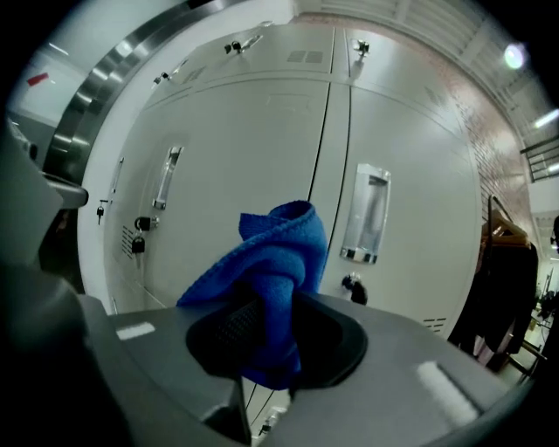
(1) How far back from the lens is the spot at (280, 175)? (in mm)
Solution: It's 139 mm away.
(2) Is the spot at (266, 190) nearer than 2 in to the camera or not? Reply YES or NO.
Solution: NO
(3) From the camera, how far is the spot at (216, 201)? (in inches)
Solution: Close to 5.9 in.
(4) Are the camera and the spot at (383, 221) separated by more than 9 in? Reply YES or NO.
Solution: NO
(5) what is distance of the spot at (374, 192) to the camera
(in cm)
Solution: I'd estimate 12.2 cm.
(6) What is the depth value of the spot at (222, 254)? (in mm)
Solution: I'd say 146 mm.
